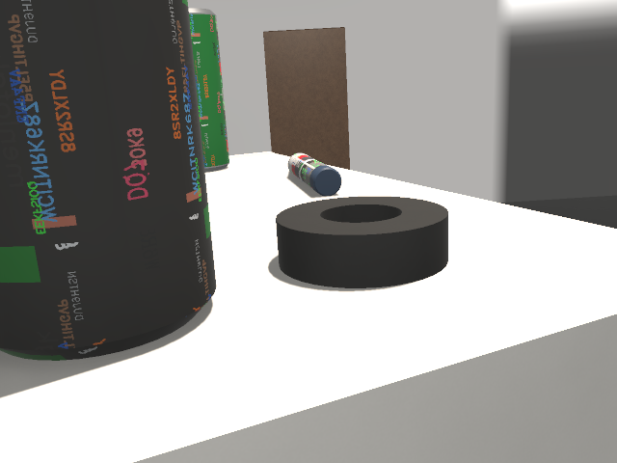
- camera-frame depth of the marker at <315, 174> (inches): 13.9
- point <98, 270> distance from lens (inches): 5.7
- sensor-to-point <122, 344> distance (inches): 6.1
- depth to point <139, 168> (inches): 5.8
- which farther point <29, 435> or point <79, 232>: point <79, 232>
